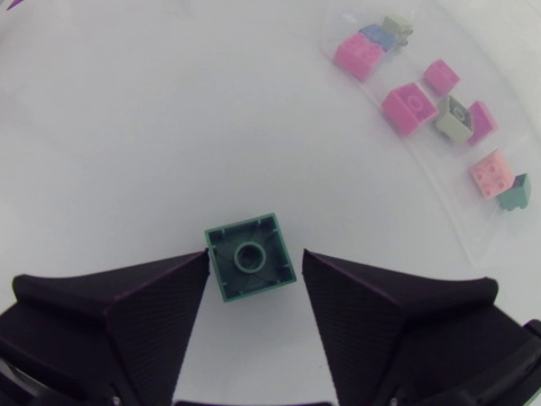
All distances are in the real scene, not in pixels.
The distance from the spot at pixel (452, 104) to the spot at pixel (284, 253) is 194mm.
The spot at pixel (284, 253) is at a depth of 108mm.
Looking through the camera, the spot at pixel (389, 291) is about 54mm away.
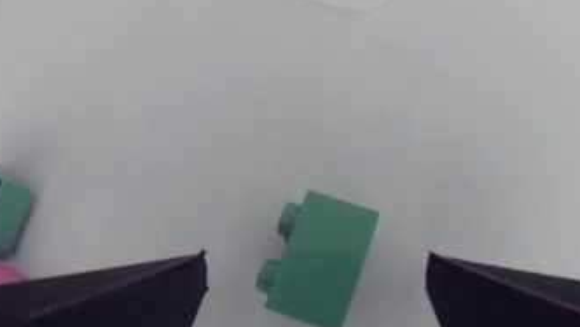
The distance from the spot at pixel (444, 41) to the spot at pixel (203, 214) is 114mm.
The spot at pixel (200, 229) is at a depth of 130mm.
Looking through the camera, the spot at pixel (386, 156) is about 133mm away.
